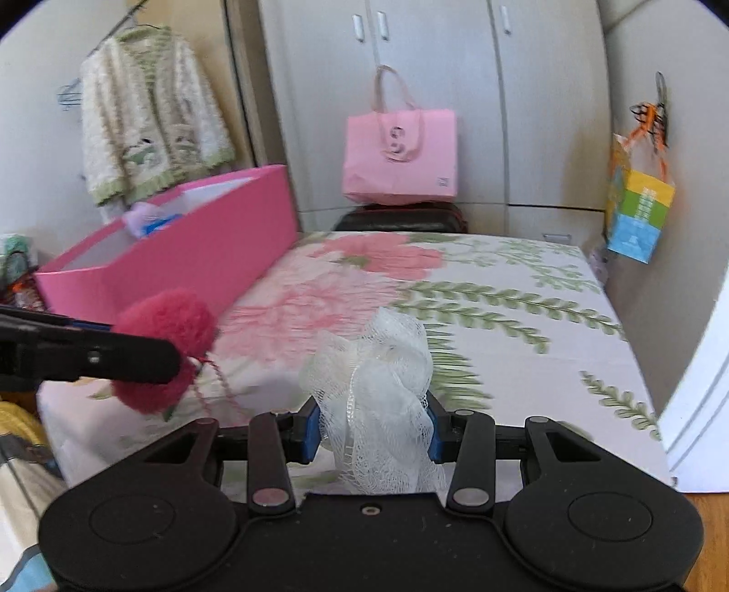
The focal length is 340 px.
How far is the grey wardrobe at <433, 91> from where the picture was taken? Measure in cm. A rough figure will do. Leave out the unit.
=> 80
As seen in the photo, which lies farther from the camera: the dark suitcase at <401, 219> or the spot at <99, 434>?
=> dark suitcase at <401, 219>
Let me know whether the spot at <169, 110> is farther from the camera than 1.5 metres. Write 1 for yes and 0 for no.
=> 0
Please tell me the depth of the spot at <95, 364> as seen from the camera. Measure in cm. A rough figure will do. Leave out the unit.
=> 10
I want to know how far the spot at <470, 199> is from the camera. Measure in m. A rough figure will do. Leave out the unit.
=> 0.97
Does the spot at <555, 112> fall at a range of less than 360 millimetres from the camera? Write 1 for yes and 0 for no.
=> 0
